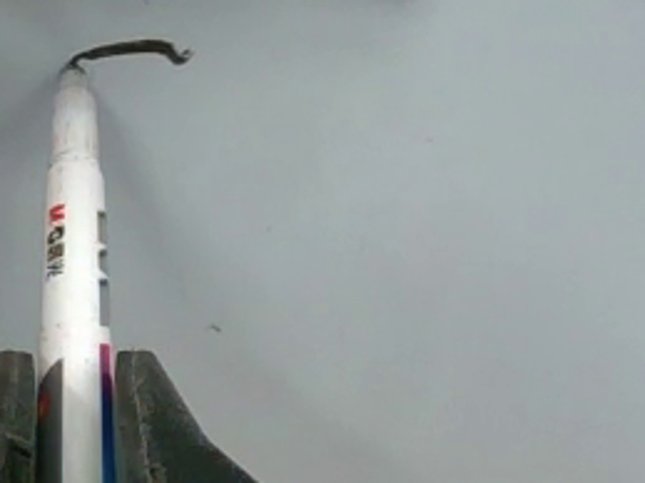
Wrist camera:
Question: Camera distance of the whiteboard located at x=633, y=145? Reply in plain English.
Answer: In this image, the depth of the whiteboard located at x=633, y=145 is roughly 9.2 inches.

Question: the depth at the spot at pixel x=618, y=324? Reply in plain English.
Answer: The estimated depth of the spot at pixel x=618, y=324 from the camera is 10.5 inches.

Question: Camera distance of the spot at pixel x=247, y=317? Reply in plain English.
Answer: The z-distance from the camera to the spot at pixel x=247, y=317 is 9.7 inches.

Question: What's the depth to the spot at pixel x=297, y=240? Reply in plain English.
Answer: The distance from the camera to the spot at pixel x=297, y=240 is 9.3 inches.

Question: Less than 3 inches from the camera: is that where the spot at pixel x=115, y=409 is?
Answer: No.

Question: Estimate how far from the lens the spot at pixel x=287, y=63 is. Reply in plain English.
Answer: The camera is separated from the spot at pixel x=287, y=63 by 8.2 inches.

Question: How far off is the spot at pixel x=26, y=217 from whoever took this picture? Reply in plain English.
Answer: The camera's distance to the spot at pixel x=26, y=217 comes out to 8.7 inches.

